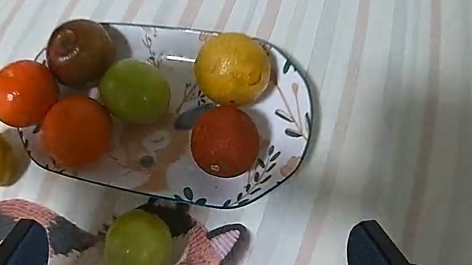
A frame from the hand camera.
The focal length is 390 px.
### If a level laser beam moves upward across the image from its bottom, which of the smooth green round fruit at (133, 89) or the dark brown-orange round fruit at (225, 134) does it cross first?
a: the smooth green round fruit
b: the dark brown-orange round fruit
b

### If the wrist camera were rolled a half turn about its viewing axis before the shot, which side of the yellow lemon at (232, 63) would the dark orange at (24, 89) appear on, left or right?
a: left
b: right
b

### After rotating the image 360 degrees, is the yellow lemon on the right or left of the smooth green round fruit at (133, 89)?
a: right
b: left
a

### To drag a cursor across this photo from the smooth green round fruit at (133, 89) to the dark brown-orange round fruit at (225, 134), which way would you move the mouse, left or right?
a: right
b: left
a

